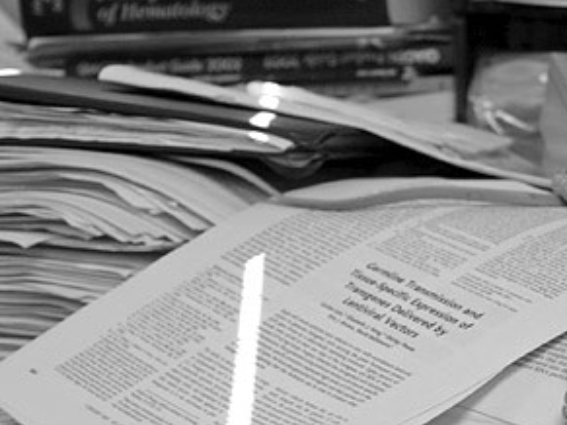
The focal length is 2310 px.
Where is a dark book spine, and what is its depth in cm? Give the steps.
Position in the image: (283, 63)
Opposite edges: (65, 67), (451, 63)
Span in pixels = sqrt((451 - 65)**2 + (67 - 63)**2) = 386 px
Real span ~ 27.0 cm
Distance = focal length * real span / span in pixels = 2310 * 27.0 / 386 = 161.6 cm
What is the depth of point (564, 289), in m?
1.17
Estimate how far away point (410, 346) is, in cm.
114.3
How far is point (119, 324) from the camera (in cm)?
121.1
